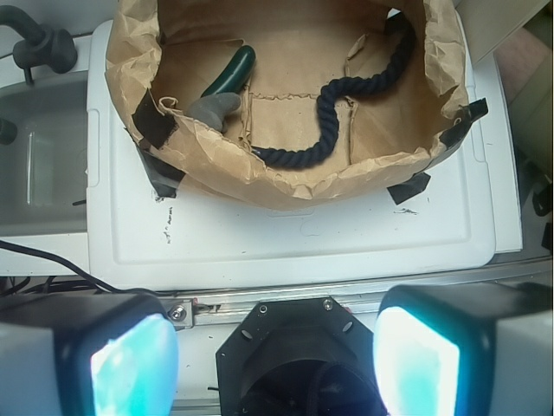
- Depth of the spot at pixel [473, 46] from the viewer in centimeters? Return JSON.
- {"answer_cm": 27.2}
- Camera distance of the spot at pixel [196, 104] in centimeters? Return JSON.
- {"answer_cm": 24.3}
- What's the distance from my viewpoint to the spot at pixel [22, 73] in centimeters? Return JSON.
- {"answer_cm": 30.9}
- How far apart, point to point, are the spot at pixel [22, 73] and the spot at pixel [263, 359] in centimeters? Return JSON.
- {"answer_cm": 41.4}
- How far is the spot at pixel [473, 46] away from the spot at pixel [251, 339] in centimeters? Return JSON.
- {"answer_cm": 37.0}
